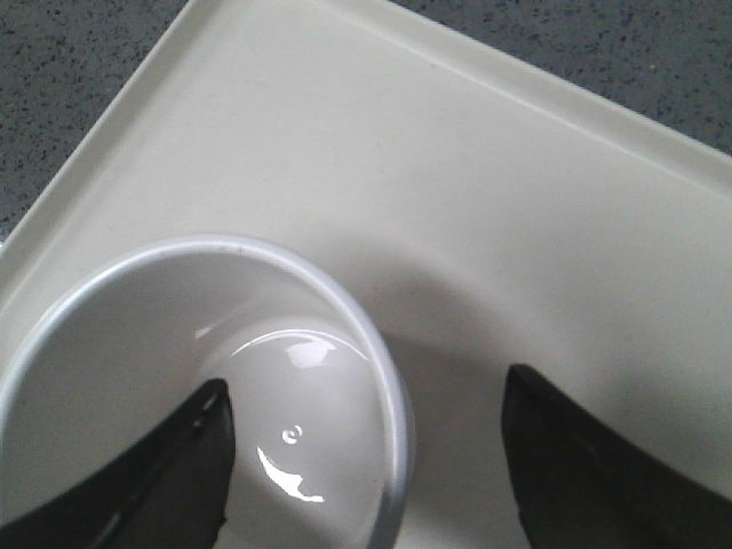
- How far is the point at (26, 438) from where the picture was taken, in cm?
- 12.8 cm.
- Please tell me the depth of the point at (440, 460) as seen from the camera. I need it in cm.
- 19.1 cm.
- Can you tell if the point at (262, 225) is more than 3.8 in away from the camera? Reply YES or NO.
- YES.
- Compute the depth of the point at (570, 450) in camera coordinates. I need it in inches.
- 3.3 in.
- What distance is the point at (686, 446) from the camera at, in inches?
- 7.1 in.
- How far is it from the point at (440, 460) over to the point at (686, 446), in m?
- 0.078 m.
